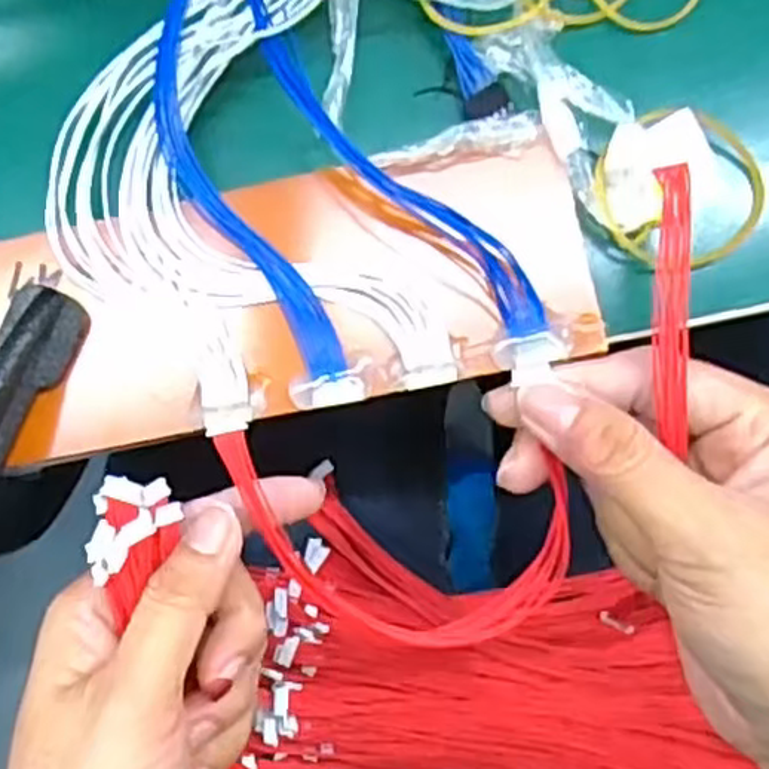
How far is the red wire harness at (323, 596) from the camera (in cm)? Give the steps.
Edges: (227, 474), (568, 508)
Real size ≈ 10.9 cm
Size in pixels = √((568 − 227)² + (508 − 474)²) = 343 px
Focal length ≈ 950 px
Distance from the camera = focal length × real size ÷ size in pixels = 950 × 10.9 ÷ 343 = 30.2 cm
